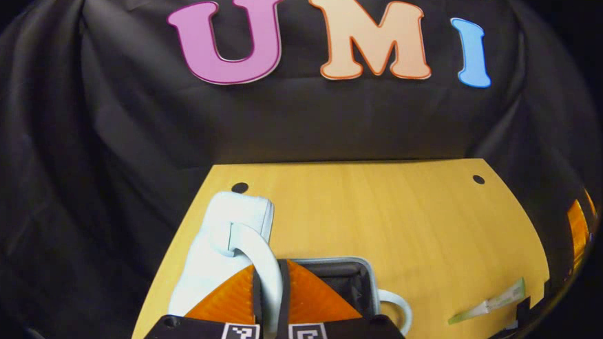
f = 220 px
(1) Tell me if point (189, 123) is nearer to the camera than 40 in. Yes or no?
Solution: Yes.
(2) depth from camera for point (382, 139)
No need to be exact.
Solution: Approx. 68 cm.
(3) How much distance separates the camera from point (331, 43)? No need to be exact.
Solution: Approx. 48 cm.
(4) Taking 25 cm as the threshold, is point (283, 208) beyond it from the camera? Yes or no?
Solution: Yes.
